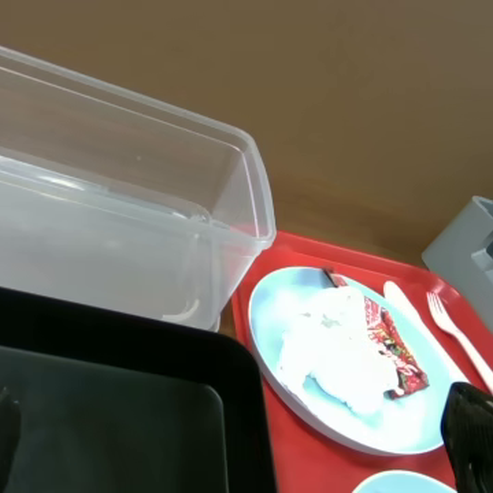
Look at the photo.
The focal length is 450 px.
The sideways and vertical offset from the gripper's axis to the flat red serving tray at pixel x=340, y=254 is 12 centimeters right and 15 centimeters down.
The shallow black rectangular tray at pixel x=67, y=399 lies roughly 20 centimeters from the fingertips.
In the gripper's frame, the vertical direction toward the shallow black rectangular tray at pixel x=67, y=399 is down.
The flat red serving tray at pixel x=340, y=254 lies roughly 42 centimeters from the fingertips.
